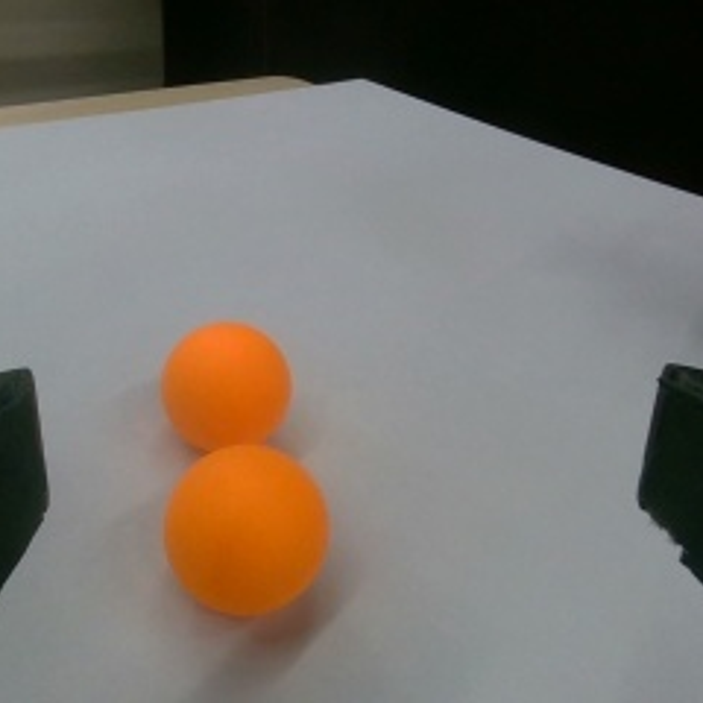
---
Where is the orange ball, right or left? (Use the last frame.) Left
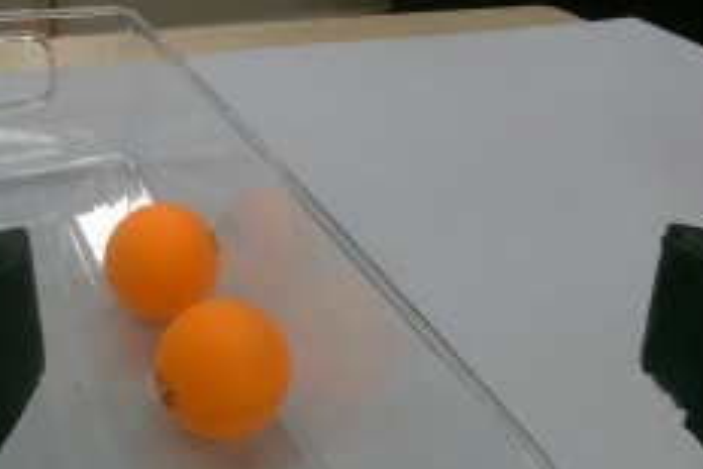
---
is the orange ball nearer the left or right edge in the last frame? Left
